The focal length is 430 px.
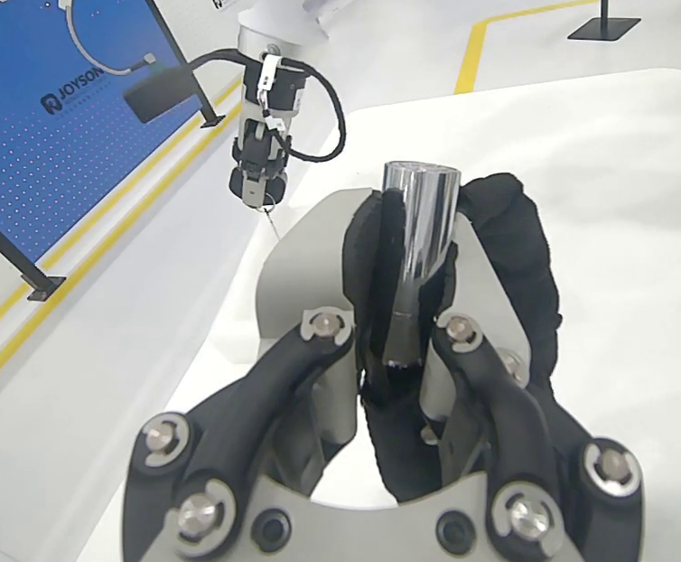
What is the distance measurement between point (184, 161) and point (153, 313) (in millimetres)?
1285

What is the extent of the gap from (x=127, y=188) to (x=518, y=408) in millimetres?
2778

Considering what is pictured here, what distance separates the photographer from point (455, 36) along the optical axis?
8.669ft

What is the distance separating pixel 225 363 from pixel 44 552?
1.031m

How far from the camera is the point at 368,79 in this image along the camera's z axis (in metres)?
2.627

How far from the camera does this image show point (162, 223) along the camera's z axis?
2139 mm

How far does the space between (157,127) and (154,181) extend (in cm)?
33.5

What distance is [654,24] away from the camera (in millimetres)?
1957

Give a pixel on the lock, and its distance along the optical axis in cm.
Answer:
[419, 221], 10.2 cm

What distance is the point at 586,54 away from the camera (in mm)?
1945

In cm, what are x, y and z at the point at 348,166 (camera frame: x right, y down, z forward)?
(1.2, -18.8, 70.1)

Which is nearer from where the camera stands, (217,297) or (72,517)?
(72,517)

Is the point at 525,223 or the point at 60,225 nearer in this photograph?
the point at 525,223

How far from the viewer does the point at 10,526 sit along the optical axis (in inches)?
47.47

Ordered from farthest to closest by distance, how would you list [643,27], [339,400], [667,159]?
1. [643,27]
2. [667,159]
3. [339,400]

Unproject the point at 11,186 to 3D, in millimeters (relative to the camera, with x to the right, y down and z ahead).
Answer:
(-1439, -408, 1881)

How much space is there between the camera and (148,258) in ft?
6.414

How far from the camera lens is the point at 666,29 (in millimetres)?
1882
